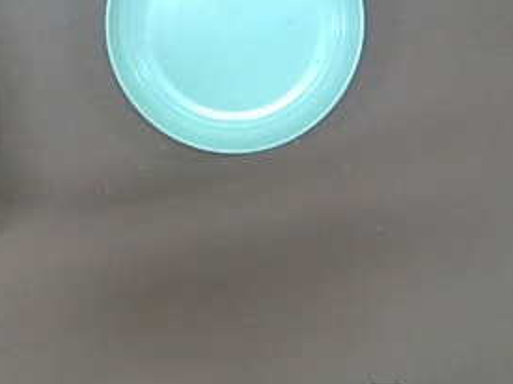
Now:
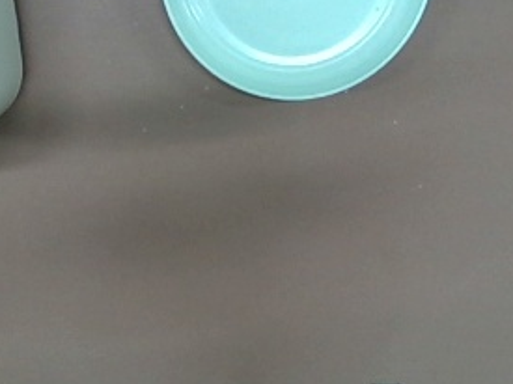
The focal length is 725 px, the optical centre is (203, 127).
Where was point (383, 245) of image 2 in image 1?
[348, 288]
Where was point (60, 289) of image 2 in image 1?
[38, 353]
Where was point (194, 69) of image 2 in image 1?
[149, 131]
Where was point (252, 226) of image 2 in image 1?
[219, 278]
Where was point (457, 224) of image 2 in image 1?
[419, 262]
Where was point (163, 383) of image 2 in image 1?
out of view
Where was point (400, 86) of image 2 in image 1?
[347, 133]
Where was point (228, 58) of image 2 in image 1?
[180, 118]
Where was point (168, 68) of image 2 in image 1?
[125, 130]
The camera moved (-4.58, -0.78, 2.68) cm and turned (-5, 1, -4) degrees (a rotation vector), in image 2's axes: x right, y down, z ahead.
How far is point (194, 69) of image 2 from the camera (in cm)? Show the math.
In image 1: (149, 131)
Lens distortion: small
With the camera's turn undone = (149, 131) rotated by (5, -1, 4) degrees = (138, 63)
Disparity in x = 138 - 194 = -56 px
Pixels from centre = 138 - 203 = -65 px
Depth = (focal length * move right - pixels from centre * move ahead) / disparity = (725 * (-4.58) - (-65) * 2.68) / (-56) = (-3320.5 - (-174.2)) / (-56) = -3146.3 / (-56) = 56.2 cm
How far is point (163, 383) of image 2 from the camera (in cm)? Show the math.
In image 1: out of view, so can't triangulate
Depth by eye ~ 63.7 cm
